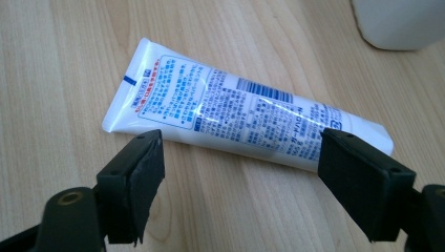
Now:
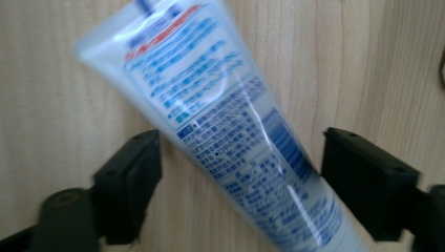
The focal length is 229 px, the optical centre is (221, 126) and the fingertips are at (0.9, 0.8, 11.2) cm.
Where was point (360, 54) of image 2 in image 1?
[303, 41]
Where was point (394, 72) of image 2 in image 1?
[333, 46]
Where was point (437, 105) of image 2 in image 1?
[376, 60]
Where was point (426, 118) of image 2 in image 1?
[375, 69]
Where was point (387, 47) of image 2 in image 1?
[319, 33]
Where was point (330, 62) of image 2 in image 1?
[286, 50]
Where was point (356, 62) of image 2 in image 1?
[303, 47]
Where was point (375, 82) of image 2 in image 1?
[323, 55]
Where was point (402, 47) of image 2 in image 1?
[328, 31]
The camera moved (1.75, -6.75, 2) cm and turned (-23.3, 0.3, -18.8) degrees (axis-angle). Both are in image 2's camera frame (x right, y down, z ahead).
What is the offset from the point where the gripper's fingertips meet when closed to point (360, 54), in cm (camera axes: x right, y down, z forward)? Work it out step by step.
Same point in image 1: (303, 41)
Lens distortion: small
With the camera's turn undone = (303, 41) rotated by (23.3, -0.3, 18.8) degrees = (369, -45)
Disparity in y = -45 - 54 = -99 px
Pixels from centre = -45 - 126 = -171 px
Depth = (focal length * move down - pixels from centre * move ahead) / disparity = (229 * (-6.75) - (-171) * 2) / (-99) = (-1545.75 - (-342)) / (-99) = -1203.75 / (-99) = 12.2 cm
Right of the camera = (x - centre x) * depth / focal length = (360 - 221) * 12.2 / 229 = 7.4 cm
Down from the camera = (y - centre y) * depth / focal length = (54 - 126) * 12.2 / 229 = -3.8 cm
From the fingertips = (right, down, depth) - fingertips = (7.4, -3.8, 12.2) - (0.9, 0.8, 11.2) = (6.5, -4.6, 1.0) cm
Would closing now pinch that exact spot? no
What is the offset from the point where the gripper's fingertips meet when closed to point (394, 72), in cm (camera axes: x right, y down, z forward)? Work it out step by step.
Same point in image 1: (333, 46)
Lens distortion: small
With the camera's turn undone = (333, 46) rotated by (23.3, -0.3, 18.8) degrees = (398, -25)
Disparity in y = -25 - 72 = -97 px
Pixels from centre = -25 - 126 = -151 px
Depth = (focal length * move down - pixels from centre * move ahead) / disparity = (229 * (-6.75) - (-151) * 2) / (-97) = (-1545.75 - (-302)) / (-97) = -1243.75 / (-97) = 12.8 cm
Right of the camera ≈ 9.8 cm
Down from the camera ≈ -3.1 cm
From the fingertips = (right, down, depth) - fingertips = (9.8, -3.1, 12.8) - (0.9, 0.8, 11.2) = (8.9, -3.9, 1.6) cm
Would closing now pinch that exact spot? no
